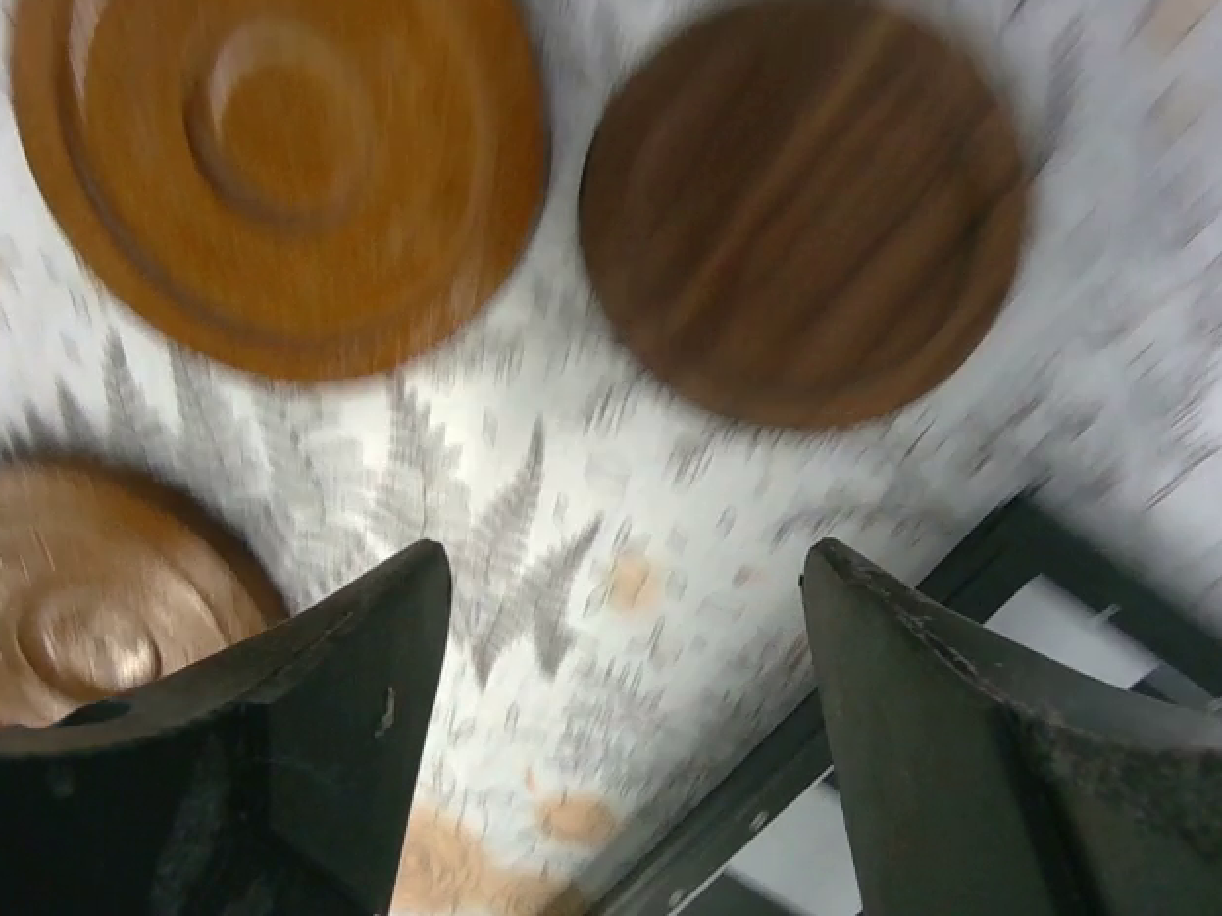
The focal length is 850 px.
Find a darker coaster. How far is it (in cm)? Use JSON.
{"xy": [799, 208], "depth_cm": 17.0}
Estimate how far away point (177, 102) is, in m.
0.17
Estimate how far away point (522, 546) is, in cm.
21.1
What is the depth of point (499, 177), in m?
0.17
